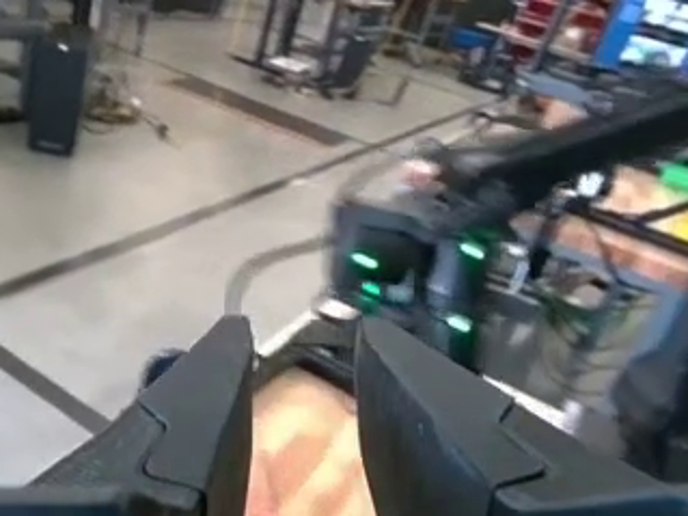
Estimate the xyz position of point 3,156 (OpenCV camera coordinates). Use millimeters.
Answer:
(-1710, -506, 3290)

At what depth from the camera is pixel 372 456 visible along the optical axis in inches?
3.67

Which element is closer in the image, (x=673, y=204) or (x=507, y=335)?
(x=673, y=204)

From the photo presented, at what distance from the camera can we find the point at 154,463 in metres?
0.061

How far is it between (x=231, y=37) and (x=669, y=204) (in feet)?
15.460

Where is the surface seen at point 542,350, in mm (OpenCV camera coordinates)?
(757, 359, 2873)

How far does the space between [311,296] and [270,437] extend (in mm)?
2249

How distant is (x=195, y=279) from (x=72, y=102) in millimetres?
1377

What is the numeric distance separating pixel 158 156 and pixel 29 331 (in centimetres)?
196.8

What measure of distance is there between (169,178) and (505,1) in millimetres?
3275

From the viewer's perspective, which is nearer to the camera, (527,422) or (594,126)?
(527,422)

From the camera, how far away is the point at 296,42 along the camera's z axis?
590.8 centimetres

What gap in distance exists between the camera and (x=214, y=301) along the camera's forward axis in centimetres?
266.4

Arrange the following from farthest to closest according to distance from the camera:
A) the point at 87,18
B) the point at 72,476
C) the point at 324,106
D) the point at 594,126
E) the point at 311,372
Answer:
the point at 324,106, the point at 87,18, the point at 311,372, the point at 594,126, the point at 72,476

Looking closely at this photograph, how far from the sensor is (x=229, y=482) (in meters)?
0.067

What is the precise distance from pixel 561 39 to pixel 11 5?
9.530 feet

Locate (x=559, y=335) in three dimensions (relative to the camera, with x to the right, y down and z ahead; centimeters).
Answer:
(83.2, 30.3, 290.7)

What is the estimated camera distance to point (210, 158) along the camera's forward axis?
4113mm

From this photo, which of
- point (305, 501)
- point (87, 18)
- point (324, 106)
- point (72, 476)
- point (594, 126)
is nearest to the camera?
point (72, 476)

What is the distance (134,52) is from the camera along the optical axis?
541.9 centimetres

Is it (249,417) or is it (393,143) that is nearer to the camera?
(249,417)

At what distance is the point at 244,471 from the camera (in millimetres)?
82

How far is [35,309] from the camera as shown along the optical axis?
7.381 ft
